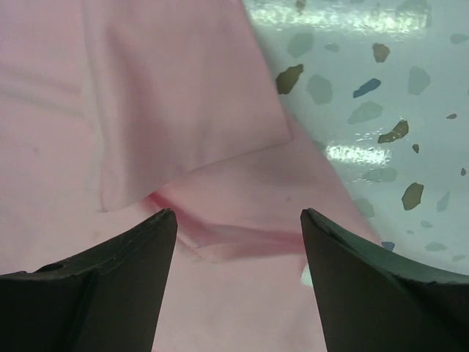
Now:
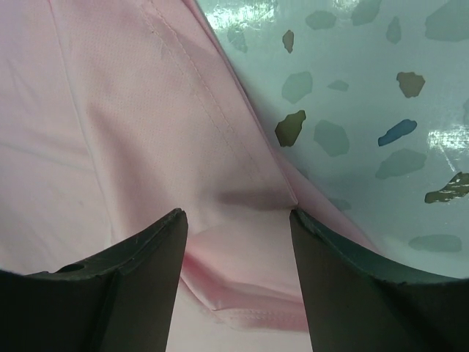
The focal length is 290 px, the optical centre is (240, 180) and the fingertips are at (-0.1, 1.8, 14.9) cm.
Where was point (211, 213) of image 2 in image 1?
[209, 149]
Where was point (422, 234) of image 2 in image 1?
[372, 168]
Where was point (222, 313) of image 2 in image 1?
[204, 250]
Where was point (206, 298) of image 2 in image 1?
[189, 238]
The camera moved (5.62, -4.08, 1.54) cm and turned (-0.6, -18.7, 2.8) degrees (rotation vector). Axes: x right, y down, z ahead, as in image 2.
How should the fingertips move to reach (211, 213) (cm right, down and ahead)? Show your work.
Match in image 1: (209, 149)
Lens distortion: small
With the camera's turn undone = (209, 149) rotated by (0.6, 18.7, -2.8) degrees = (303, 145)
Parallax in x = 303 - 211 = 92 px
Pixels from centre = 303 - 240 = 63 px
Depth = (focal length × move right - pixels from centre × move ahead) / parallax = (290 × 5.62 - 63 × 1.54) / 92 = (1629.8 - 97.02) / 92 = 1532.78 / 92 = 16.7 cm
Right of the camera = (x - centre x) × depth / focal length = (211 - 240) × 16.7 / 290 = -1.7 cm
Down from the camera = (y - centre y) × depth / focal length = (213 - 180) × 16.7 / 290 = 1.9 cm
From the fingertips = (right, down, depth) - fingertips = (-1.7, 1.9, 16.7) - (-0.1, 1.8, 14.9) = (-1.6, 0.1, 1.8) cm
Would the fingertips close on that exact spot? maybe
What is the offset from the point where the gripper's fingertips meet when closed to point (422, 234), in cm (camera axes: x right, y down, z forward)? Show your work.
Match in image 1: (372, 168)
Lens distortion: small
With the camera's turn undone = (372, 168) rotated by (0.6, 18.7, -2.8) degrees = (511, 151)
Parallax in x = 511 - 422 = 89 px
Pixels from centre = 511 - 240 = 271 px
Depth = (focal length × move right - pixels from centre × move ahead) / parallax = (290 × 5.62 - 271 × 1.54) / 89 = (1629.8 - 417.34) / 89 = 1212.46 / 89 = 13.6 cm
Right of the camera ≈ 8.7 cm
Down from the camera ≈ 2.6 cm
From the fingertips = (right, down, depth) - fingertips = (8.7, 2.6, 13.6) - (-0.1, 1.8, 14.9) = (8.8, 0.8, -1.3) cm
Would the fingertips close on that exact spot? no
